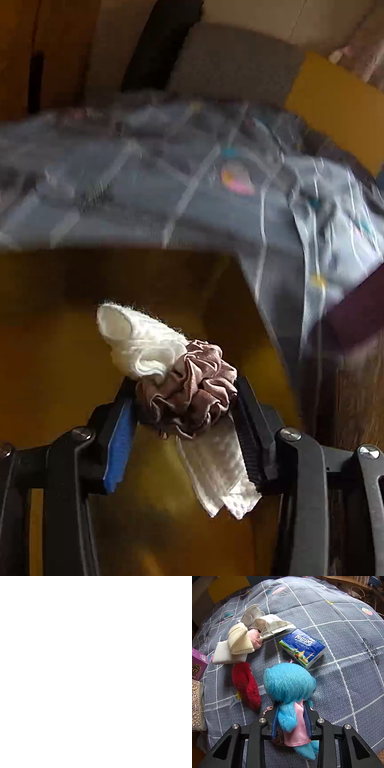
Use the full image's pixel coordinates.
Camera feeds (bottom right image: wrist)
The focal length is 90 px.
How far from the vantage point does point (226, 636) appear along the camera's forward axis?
269 millimetres

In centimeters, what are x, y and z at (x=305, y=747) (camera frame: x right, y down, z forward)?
(2.0, 8.9, 7.8)

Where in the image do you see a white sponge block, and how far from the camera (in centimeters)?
(226,655), 16.2 centimeters

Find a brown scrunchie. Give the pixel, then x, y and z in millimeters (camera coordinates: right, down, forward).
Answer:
(278, 738), at (-15, 97, 106)

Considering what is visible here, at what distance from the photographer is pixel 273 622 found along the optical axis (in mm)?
177

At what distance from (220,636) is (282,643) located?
28.5 centimetres

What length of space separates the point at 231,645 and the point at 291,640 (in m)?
0.106

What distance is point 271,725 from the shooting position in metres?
0.071

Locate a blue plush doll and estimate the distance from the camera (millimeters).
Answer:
(289, 682), 99 millimeters

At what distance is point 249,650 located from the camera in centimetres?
15.3

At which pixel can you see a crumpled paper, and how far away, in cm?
[271, 624], 17.6 cm

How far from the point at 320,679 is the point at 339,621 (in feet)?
0.573

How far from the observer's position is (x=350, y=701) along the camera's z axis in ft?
0.419

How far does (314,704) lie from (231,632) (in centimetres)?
21.7

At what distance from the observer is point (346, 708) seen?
0.126m

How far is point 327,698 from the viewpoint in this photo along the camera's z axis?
141 millimetres

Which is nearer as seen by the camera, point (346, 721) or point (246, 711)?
point (346, 721)

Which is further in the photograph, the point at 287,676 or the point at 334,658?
the point at 334,658

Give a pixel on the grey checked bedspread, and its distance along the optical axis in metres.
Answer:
[358, 649], 0.156 metres

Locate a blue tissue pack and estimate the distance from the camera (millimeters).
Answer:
(303, 646), 154 millimeters

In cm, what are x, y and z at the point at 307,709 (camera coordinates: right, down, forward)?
(2.2, 4.2, 9.5)

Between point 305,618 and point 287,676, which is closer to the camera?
point 287,676

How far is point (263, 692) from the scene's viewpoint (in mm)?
170
